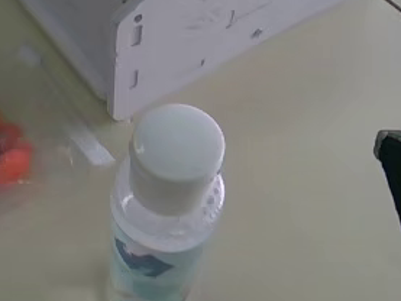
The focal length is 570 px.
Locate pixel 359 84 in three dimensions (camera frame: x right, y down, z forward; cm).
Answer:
(8.0, -3.4, 29.7)

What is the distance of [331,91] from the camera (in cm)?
29.1

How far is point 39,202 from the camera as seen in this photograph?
0.228 meters

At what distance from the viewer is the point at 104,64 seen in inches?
9.64

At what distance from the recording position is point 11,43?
273 millimetres

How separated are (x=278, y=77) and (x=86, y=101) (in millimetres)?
98

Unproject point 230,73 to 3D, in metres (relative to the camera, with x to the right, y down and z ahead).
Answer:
(0.015, -0.039, 0.287)

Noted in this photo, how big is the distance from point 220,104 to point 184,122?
0.135 meters

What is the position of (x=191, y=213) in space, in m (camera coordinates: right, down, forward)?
(-0.003, 0.016, 0.151)

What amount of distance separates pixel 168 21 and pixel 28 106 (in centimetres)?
7.9

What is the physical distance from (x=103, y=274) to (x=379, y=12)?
0.217 meters

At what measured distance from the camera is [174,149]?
13.9cm

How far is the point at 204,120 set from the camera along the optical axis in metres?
0.141

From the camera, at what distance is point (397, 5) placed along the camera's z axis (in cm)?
33.4

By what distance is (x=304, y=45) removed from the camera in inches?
12.07

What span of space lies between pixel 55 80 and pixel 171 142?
0.144 metres

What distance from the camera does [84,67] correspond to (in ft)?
0.843

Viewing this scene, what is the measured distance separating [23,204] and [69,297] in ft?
0.139
